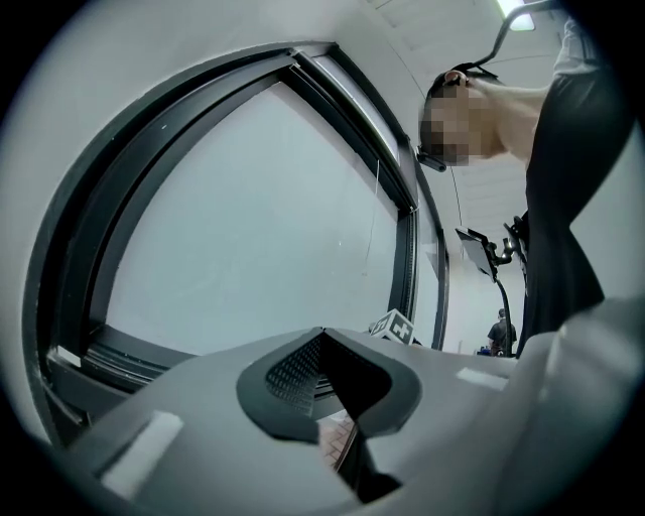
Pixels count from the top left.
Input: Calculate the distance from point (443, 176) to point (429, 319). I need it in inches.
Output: about 60.7 inches
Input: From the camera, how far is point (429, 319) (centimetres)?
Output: about 140.3 centimetres
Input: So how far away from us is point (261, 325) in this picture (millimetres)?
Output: about 275 millimetres
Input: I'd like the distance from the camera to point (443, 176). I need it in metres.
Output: about 1.232 metres
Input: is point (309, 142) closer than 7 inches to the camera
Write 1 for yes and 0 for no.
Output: 0
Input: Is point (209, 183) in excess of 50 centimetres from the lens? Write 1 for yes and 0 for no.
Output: 0
